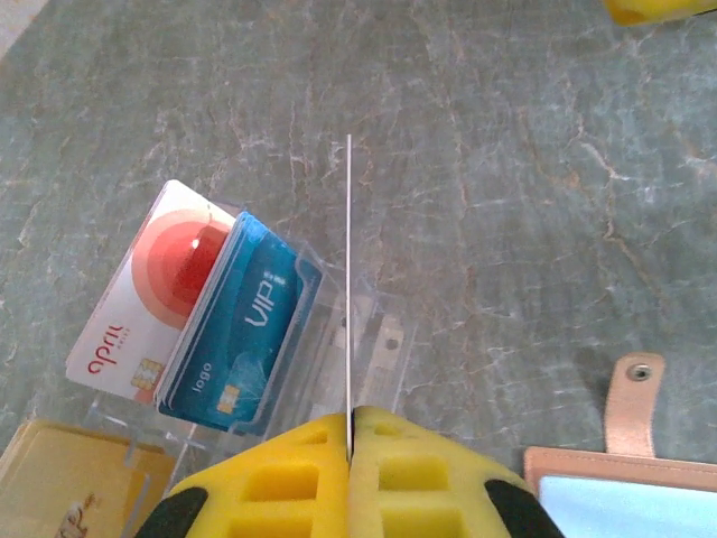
camera range to pixel 340,16 - 39.2 centimetres
farther one between pixel 305,378 and pixel 188,173 - pixel 188,173
farther item, pixel 410,201 vs pixel 233,311 - pixel 410,201
pixel 574,149/pixel 243,93 farther from lens - pixel 243,93
real distance pixel 233,311 to pixel 305,378 - 8.5 centimetres
spatial distance pixel 574,149 to pixel 340,16 - 23.6 centimetres
